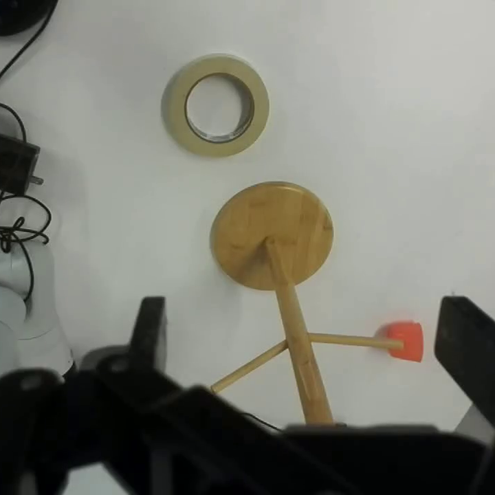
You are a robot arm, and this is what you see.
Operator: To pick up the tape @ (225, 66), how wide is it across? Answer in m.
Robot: 0.123 m.
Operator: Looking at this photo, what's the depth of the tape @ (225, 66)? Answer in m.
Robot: 0.571 m.
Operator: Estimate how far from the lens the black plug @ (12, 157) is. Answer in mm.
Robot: 593 mm.
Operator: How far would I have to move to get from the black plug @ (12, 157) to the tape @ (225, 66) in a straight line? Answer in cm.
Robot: 27.0 cm.
